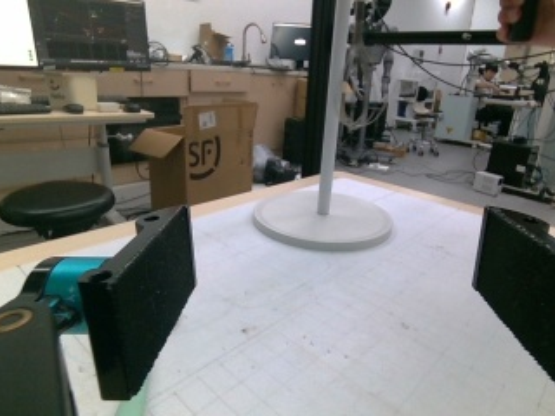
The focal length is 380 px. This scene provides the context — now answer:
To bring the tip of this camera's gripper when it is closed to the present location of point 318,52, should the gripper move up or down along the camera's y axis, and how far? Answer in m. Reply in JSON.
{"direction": "up", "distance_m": 0.625}

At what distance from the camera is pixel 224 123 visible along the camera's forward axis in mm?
1958

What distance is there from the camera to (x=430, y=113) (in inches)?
180.83

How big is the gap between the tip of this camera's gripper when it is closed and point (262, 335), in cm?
23.4

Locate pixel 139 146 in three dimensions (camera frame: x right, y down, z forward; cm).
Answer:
(-65.8, -29.5, 184.1)

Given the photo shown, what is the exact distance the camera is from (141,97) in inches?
104.29

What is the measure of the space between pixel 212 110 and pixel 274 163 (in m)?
0.898

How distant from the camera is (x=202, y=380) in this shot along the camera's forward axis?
27.5cm

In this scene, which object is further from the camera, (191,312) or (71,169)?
(71,169)

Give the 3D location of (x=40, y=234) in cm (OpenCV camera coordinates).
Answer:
(-71.5, 8.2, 117.6)

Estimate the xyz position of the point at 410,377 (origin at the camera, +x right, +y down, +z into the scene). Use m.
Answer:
(0.101, 0.129, 0.281)

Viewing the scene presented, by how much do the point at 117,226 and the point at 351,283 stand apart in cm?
33.4

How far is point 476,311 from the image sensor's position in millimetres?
362

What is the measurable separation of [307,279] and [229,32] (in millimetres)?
3468

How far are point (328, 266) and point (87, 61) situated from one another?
176.9cm

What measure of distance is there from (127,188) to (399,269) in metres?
2.562

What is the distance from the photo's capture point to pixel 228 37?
3.356 meters

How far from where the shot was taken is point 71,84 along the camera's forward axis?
1.566 meters

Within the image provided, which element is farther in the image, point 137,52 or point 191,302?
point 137,52

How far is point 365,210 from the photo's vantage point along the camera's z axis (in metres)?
0.587

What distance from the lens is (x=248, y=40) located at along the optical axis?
3.567 m

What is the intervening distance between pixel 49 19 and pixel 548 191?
3381 mm

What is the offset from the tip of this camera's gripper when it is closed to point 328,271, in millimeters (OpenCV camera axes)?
(43, 65, 315)

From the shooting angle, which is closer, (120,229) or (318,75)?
(120,229)

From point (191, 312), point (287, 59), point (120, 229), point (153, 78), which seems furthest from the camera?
point (287, 59)

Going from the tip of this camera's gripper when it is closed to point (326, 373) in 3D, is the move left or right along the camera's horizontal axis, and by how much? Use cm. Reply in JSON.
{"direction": "right", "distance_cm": 2.2}

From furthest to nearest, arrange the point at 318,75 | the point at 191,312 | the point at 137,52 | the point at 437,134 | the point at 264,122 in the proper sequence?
1. the point at 437,134
2. the point at 264,122
3. the point at 137,52
4. the point at 318,75
5. the point at 191,312
